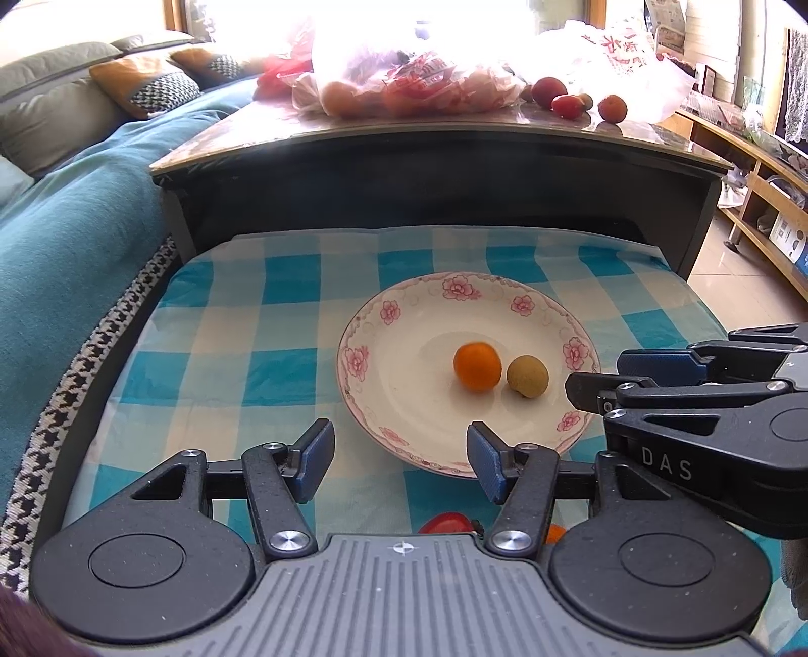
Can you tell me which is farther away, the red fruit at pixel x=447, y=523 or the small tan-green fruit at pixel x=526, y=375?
the small tan-green fruit
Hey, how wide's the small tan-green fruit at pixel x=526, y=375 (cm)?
3.1 cm
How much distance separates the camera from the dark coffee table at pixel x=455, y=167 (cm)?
31.7 cm
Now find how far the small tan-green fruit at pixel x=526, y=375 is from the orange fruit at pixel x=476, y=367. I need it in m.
0.036 m
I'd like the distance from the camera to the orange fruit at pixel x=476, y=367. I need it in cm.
24.4 cm
